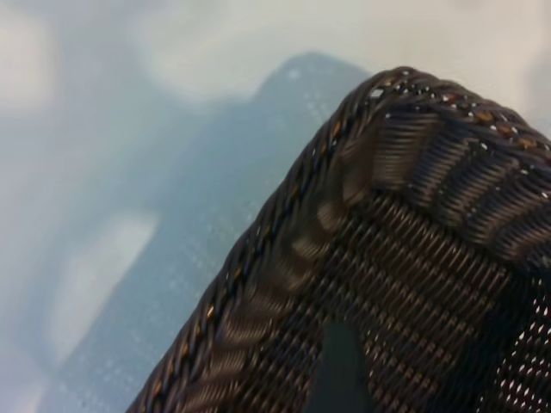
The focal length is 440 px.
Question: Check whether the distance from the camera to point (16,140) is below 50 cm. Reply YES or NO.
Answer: YES.

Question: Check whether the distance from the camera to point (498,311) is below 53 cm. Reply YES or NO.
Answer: YES.

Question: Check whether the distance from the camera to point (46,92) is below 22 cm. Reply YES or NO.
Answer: NO.

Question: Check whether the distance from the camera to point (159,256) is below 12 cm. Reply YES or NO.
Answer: NO.

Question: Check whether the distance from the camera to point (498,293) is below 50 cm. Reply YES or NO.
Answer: YES.

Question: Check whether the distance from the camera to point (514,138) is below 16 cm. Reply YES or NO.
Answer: NO.

